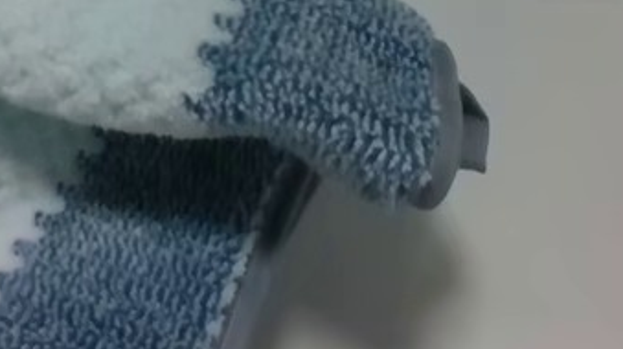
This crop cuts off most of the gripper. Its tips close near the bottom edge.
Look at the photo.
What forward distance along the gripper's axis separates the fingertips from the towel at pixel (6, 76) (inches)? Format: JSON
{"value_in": 3.8}
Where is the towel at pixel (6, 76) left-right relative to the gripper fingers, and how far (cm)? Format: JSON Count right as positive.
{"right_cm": -5.0}
